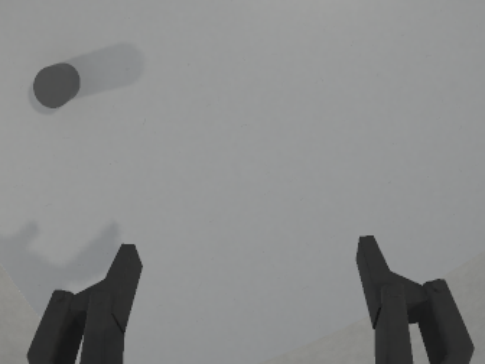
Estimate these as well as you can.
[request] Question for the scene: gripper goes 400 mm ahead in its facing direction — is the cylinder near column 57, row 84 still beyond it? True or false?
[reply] false
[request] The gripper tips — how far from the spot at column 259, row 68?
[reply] 253 mm from the fingertips.
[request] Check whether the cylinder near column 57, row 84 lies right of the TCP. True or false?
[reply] false
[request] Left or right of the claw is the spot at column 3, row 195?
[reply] Left, judging by the image.
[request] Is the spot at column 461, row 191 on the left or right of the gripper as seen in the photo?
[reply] Right, I think.
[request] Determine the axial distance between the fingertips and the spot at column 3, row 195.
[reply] 171 mm from the fingertips.
